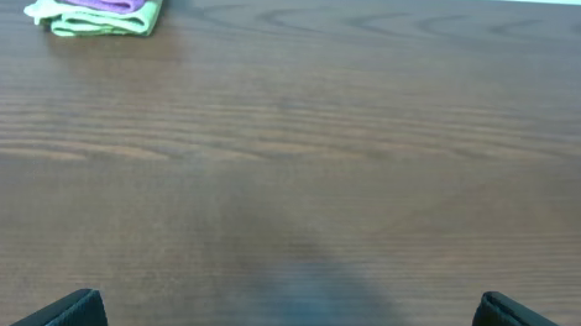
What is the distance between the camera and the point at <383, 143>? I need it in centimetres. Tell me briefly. From where the picture was taken, the point at <383, 143> is about 35.1 cm away.
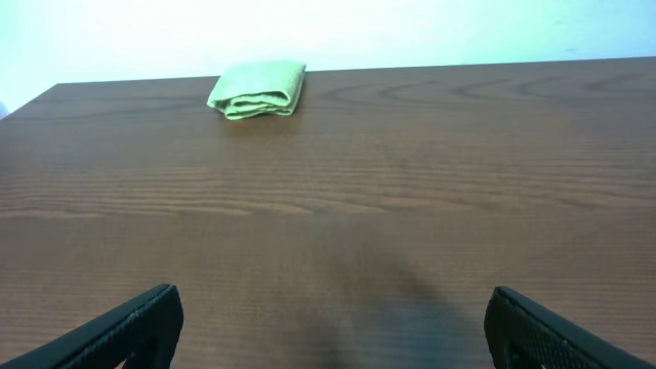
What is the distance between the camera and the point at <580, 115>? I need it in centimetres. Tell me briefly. From where the picture was taken, the point at <580, 115> is about 43.3 cm away.
